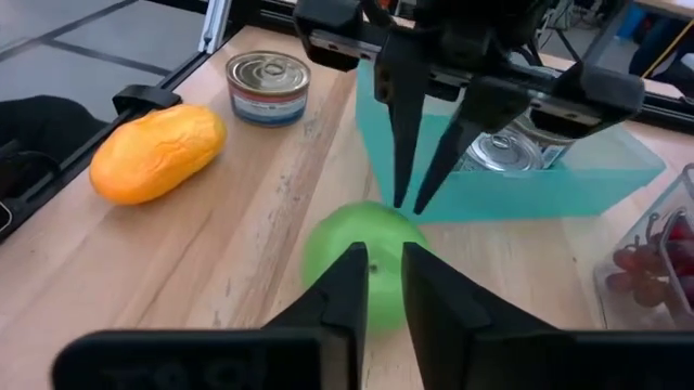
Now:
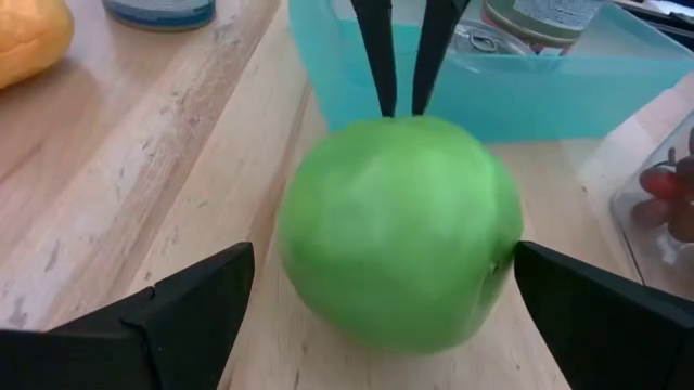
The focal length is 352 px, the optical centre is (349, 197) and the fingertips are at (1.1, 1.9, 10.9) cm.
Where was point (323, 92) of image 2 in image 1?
[381, 179]
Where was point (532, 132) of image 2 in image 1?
[536, 212]
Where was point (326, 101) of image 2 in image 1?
[385, 188]
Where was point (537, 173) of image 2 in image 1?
[537, 245]
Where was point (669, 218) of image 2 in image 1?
[634, 287]
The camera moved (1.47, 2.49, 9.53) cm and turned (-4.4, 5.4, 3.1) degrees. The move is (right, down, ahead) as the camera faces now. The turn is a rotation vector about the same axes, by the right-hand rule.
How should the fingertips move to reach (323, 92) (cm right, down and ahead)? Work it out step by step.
Same point in image 1: (381, 179)
Lens distortion: small
Without the rotation = (381, 179) rotated by (4.4, -5.4, -3.1) degrees = (346, 151)
Shift in y = 151 - 92 = 59 px
Pixels from centre = 151 - 197 = -46 px
Depth = (focal length * move down - pixels from centre * move ahead) / shift = (352 * 2.49 - (-46) * 9.53) / 59 = (876.48 - (-438.38)) / 59 = 1314.86 / 59 = 22.3 cm
Right of the camera = (x - centre x) * depth / focal length = (323 - 349) * 22.3 / 352 = -1.6 cm
Down from the camera = (y - centre y) * depth / focal length = (92 - 197) * 22.3 / 352 = -6.7 cm
Offset = (right, down, depth) - fingertips = (-1.6, -6.7, 22.3) - (1.1, 1.9, 10.9) = (-2.7, -8.6, 11.4) cm
Would closing now pinch that exact spot? no
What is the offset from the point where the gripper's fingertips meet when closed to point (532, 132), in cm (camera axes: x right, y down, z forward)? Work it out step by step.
Same point in image 1: (536, 212)
Lens distortion: small
Without the rotation = (536, 212) rotated by (4.4, -5.4, -3.1) degrees = (495, 176)
Shift in y = 176 - 132 = 44 px
Pixels from centre = 176 - 197 = -21 px
Depth = (focal length * move down - pixels from centre * move ahead) / shift = (352 * 2.49 - (-21) * 9.53) / 44 = (876.48 - (-200.13)) / 44 = 1076.61 / 44 = 24.5 cm
Right of the camera ~ 12.9 cm
Down from the camera ~ -4.5 cm
Offset = (right, down, depth) - fingertips = (12.9, -4.5, 24.5) - (1.1, 1.9, 10.9) = (11.8, -6.4, 13.6) cm
Would closing now pinch that exact spot? no
